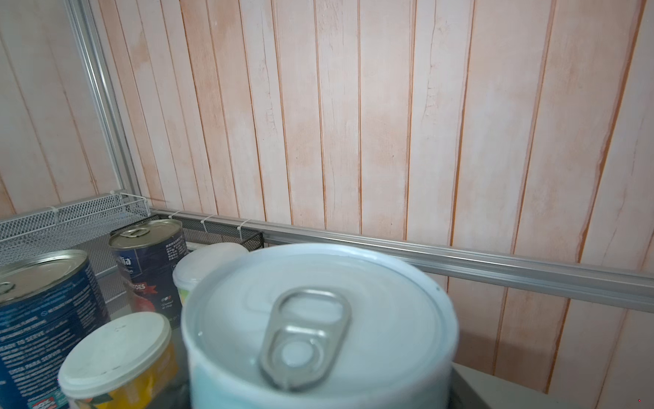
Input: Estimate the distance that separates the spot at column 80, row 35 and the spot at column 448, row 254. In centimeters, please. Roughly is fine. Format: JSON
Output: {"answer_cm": 86}
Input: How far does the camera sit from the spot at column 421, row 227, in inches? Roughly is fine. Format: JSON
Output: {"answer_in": 16}
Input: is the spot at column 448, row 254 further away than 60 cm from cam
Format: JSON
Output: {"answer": false}
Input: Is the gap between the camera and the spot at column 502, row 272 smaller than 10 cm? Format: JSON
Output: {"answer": false}
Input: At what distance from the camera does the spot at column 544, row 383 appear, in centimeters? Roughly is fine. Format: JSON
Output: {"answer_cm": 39}
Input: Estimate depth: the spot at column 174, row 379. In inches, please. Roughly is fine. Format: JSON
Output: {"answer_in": 3}
